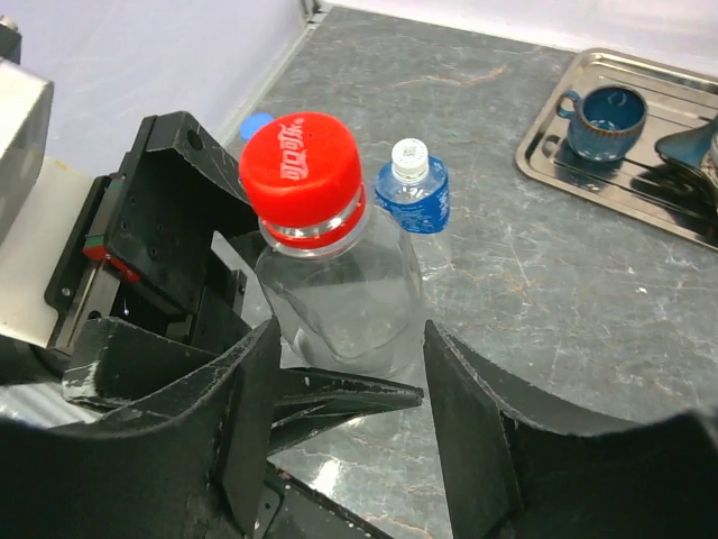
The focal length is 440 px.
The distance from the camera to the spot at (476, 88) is 0.66 meters.
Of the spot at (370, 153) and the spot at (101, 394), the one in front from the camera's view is the spot at (101, 394).
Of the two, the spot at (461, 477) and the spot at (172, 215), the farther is the spot at (172, 215).
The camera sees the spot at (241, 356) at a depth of 0.11 meters.
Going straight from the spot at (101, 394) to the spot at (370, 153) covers 0.57 meters.
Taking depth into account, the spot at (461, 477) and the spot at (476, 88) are 0.66 meters apart.
